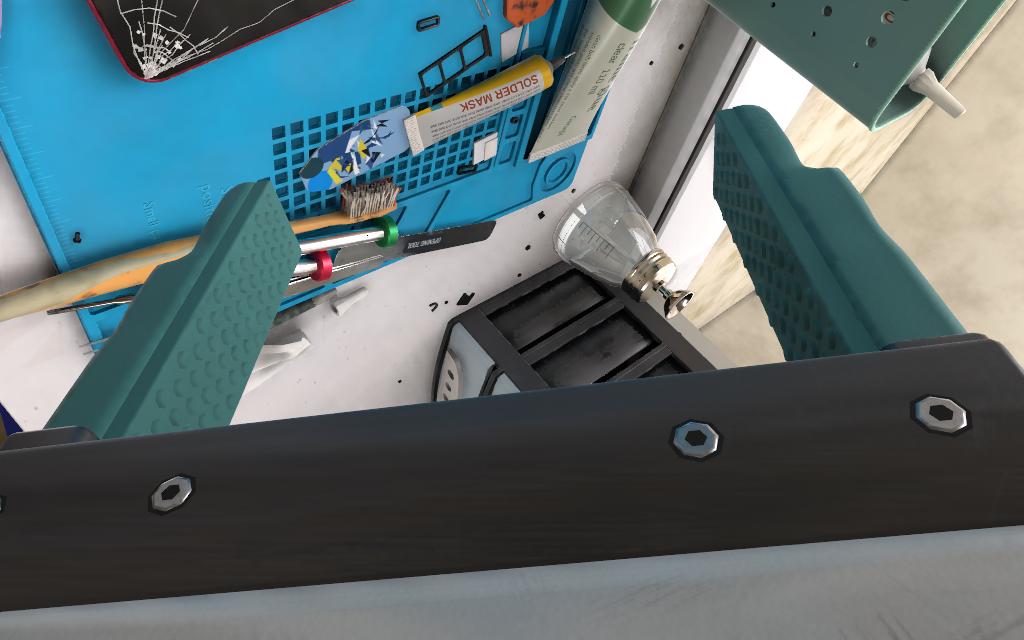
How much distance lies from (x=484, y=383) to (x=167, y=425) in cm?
39.8

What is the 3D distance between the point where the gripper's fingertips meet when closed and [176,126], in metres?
0.150

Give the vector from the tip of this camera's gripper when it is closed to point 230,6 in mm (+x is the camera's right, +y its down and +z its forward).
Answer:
(-84, -69, 62)

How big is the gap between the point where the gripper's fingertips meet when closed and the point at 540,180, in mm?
291

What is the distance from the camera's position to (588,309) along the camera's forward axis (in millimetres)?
598

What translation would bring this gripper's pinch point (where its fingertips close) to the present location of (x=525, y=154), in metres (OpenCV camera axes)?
(0.012, -0.068, 0.248)

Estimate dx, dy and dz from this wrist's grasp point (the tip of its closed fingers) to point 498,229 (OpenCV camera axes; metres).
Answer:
(-0.005, -0.031, 0.300)

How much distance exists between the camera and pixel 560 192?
1.541 ft

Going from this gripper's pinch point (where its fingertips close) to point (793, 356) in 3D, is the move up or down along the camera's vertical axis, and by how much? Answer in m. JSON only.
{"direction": "down", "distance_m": 0.035}

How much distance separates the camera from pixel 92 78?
0.683 feet

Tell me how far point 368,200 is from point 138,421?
235mm

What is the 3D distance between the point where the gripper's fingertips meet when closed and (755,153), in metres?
0.056

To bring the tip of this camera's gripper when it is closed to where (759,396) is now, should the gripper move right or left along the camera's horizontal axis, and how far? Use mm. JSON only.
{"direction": "right", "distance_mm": 27}

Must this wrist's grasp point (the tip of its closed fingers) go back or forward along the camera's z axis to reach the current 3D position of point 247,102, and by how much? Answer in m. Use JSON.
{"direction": "forward", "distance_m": 0.101}

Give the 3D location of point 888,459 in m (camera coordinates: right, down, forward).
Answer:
(0.031, 0.012, 0.055)

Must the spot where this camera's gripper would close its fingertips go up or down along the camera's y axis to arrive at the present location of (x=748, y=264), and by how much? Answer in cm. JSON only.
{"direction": "down", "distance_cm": 2.0}

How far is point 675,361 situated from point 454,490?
1.576 feet

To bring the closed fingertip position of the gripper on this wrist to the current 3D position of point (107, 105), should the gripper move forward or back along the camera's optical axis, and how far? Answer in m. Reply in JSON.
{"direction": "forward", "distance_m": 0.067}

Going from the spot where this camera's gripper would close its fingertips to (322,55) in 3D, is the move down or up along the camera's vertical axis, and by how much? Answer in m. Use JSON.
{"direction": "up", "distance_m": 0.071}

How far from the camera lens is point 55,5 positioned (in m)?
0.188
